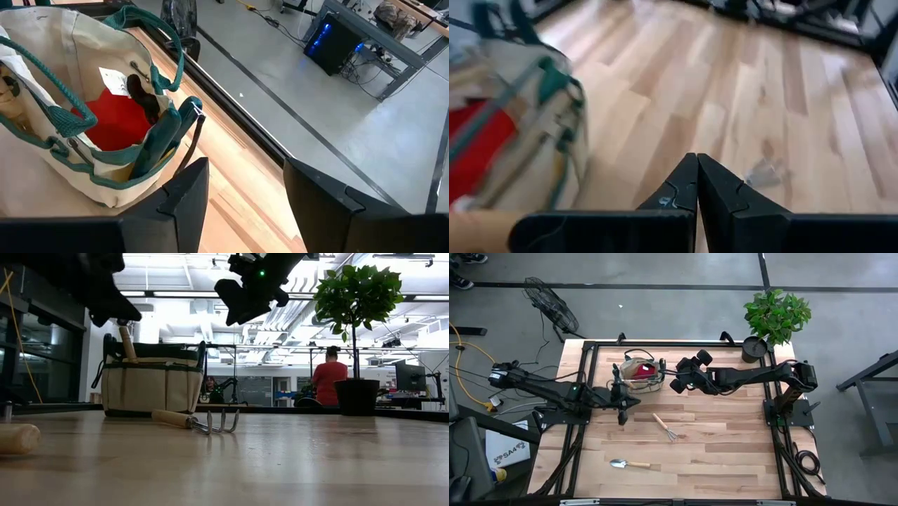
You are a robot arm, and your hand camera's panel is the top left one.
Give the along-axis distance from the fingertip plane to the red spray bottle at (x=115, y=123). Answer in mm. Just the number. 134
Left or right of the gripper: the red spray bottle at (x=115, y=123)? left
